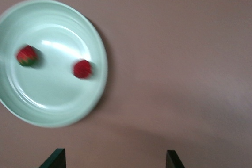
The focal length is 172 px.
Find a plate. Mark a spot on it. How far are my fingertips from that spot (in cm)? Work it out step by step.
Where the fingertips would meet: pixel (116, 159), depth ≈ 16.4 cm
Plate: pixel (10, 106), depth ≈ 28.8 cm
Forward = object depth - fingertip depth = 28.8 - 16.4 = 12.4 cm
Right of the fingertips ≈ -18.7 cm
Down from the fingertips ≈ -4.2 cm
Total distance = √(forward² + right² + down²) = √(12.4² + (-18.7)² + (-4.2)²) = 22.8 cm
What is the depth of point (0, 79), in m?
0.29
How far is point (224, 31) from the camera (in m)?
0.26
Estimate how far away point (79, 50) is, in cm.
28.3
